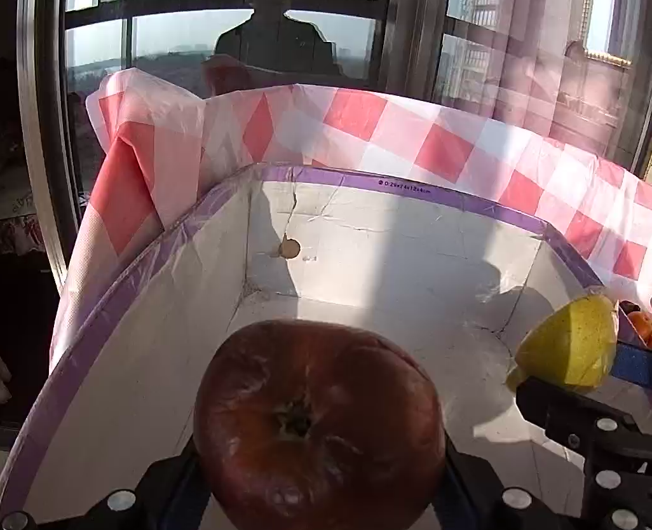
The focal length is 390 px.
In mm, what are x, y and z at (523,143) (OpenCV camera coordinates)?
(234, -154, 414)

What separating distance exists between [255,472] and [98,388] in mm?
99

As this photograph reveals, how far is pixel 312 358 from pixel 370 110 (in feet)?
1.293

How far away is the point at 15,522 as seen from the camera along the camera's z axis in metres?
0.050

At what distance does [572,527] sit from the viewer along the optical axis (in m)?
0.059

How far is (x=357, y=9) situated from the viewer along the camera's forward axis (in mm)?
478

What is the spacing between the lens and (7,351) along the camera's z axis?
1.031m

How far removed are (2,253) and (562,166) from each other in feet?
5.994

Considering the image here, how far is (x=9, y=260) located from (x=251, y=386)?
174.9cm

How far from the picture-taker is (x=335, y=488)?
68mm

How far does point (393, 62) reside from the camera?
0.463 meters

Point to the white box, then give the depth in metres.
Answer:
(387, 264), 0.325 metres

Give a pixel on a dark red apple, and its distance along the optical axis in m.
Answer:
(320,438), 0.073 m

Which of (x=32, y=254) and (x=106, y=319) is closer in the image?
(x=106, y=319)

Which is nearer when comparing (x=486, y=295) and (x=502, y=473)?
(x=502, y=473)

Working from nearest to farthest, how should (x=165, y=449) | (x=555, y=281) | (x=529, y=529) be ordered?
(x=529, y=529) < (x=165, y=449) < (x=555, y=281)

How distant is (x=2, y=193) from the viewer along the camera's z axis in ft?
3.914

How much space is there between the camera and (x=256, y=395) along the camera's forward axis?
8.1cm

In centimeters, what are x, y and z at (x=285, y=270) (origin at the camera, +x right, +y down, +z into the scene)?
(-3.4, 0.4, 33.5)
